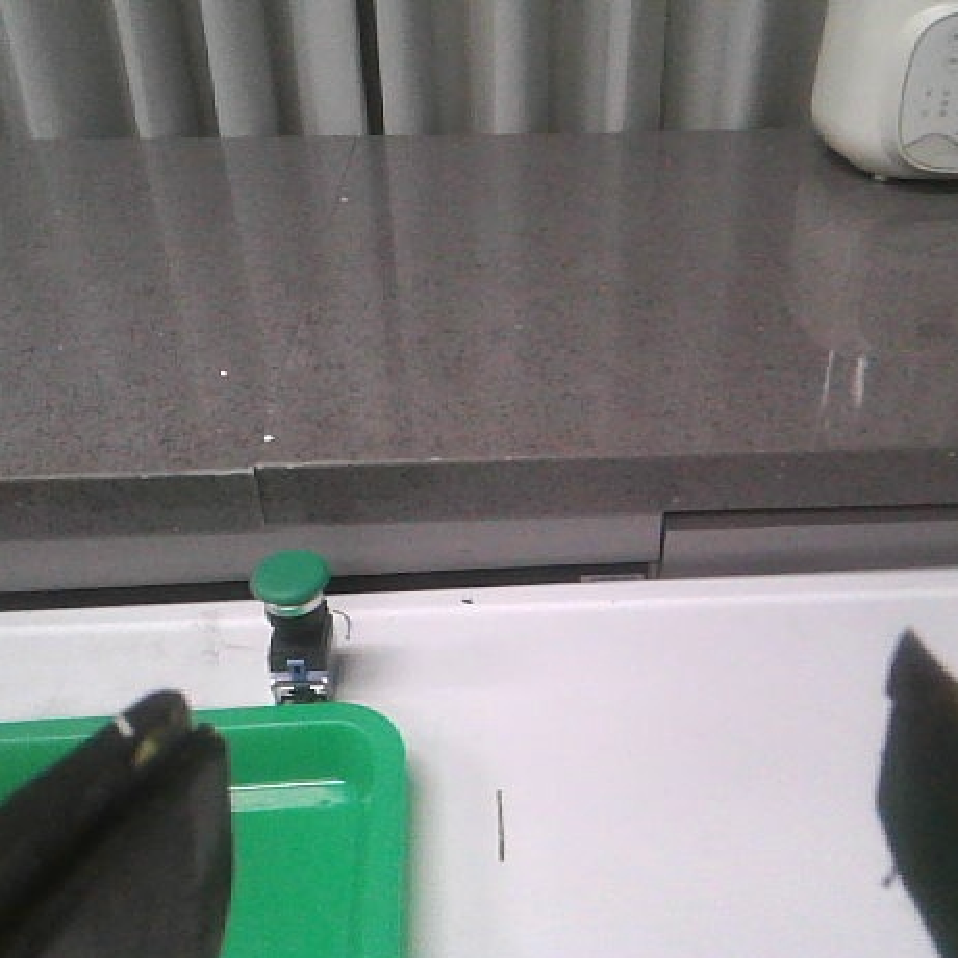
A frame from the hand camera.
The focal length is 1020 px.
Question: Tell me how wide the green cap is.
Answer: 3.8 centimeters.

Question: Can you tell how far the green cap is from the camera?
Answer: 50.7 centimeters.

